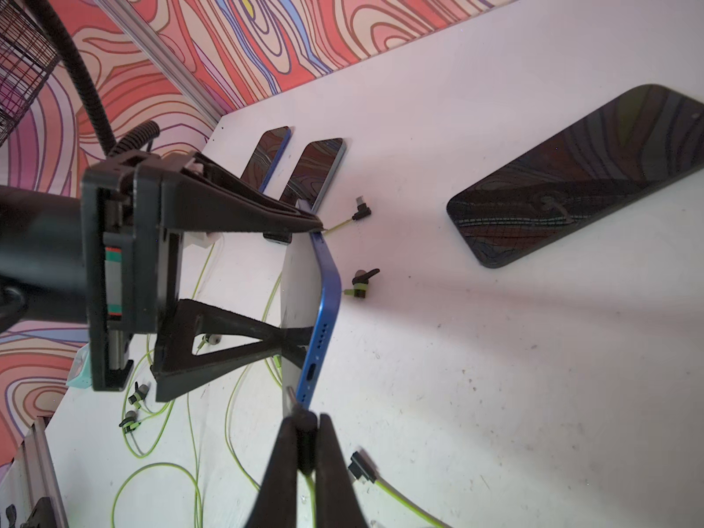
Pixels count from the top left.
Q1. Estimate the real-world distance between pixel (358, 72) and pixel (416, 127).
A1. 0.187 m

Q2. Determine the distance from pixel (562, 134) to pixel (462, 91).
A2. 0.122 m

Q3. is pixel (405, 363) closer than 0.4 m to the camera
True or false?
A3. true

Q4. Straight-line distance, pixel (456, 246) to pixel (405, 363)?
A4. 0.099 m

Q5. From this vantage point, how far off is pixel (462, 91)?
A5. 0.337 m

